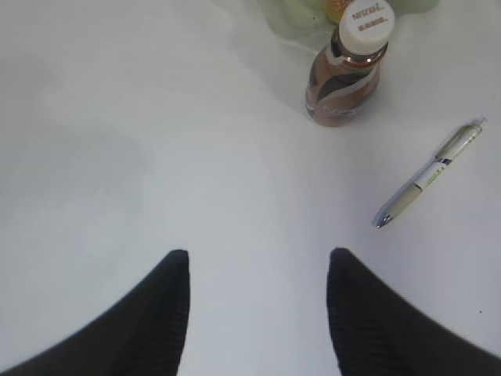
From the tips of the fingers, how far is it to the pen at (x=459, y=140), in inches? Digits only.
13.0
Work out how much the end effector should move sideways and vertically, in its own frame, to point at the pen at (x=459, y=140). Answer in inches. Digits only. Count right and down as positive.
[7.8, 1.2]
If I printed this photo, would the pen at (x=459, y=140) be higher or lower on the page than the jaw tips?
higher
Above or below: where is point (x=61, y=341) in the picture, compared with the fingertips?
below
